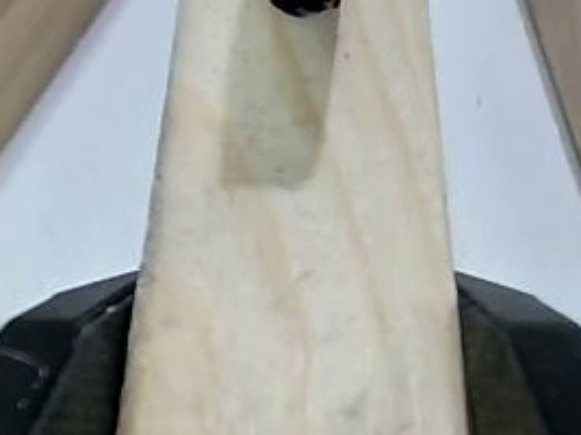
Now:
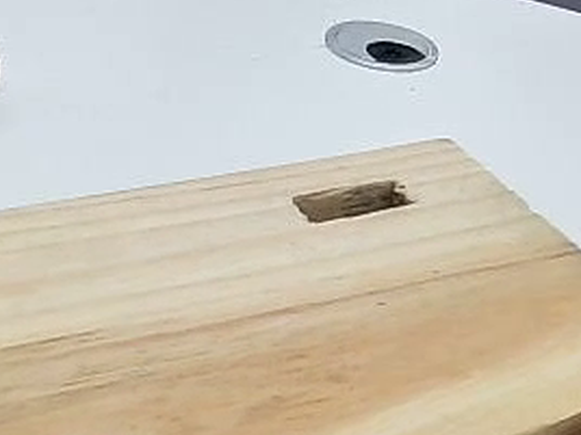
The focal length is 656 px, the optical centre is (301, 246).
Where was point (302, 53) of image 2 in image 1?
out of view
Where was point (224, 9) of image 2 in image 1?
out of view
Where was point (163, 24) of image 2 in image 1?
out of view
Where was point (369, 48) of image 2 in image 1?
out of view
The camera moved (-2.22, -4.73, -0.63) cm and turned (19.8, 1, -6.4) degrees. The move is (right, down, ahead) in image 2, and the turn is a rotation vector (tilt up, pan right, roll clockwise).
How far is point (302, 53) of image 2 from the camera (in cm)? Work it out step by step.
Same point in image 1: out of view, so can't triangulate
Estimated depth ≈ 31.9 cm
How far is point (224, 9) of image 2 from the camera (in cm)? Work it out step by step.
Same point in image 1: out of view, so can't triangulate
Estimated depth ≈ 34.7 cm
